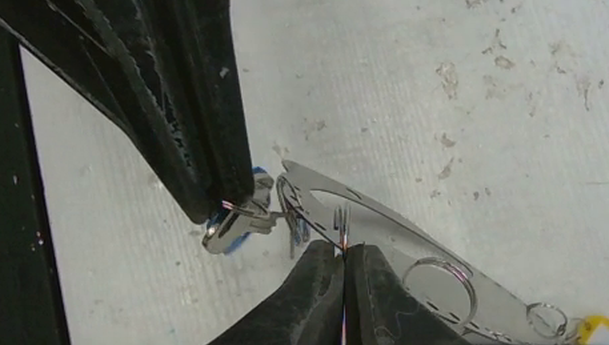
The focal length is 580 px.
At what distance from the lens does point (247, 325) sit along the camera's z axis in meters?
0.092

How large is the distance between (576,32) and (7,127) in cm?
31.7

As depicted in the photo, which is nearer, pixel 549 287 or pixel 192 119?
pixel 192 119

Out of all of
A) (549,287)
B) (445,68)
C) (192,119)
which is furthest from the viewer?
(445,68)

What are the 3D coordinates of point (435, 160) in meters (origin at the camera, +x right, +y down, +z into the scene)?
(0.071, -0.006, 0.307)

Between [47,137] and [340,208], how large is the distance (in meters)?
0.163

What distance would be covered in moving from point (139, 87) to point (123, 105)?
2.5cm

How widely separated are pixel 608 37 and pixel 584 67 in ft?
0.075

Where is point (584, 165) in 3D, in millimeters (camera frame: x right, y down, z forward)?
(152, -4, 301)

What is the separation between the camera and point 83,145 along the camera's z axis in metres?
0.322

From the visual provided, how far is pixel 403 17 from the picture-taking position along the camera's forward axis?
1.058ft

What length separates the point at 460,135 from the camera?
30.8 cm

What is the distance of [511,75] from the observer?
0.312 m

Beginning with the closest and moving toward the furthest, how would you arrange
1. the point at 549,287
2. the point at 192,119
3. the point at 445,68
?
the point at 192,119 → the point at 549,287 → the point at 445,68

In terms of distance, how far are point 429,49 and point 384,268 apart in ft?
0.728

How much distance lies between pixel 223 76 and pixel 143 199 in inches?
8.34

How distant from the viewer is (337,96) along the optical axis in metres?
0.317

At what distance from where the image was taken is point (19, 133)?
32.5 centimetres

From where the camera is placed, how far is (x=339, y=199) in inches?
12.13

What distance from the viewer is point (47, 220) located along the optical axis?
12.45 inches

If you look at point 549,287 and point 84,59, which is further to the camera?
point 549,287

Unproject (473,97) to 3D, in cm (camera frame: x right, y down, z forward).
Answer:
(9.3, -4.1, 31.2)

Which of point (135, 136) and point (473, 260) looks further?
point (473, 260)
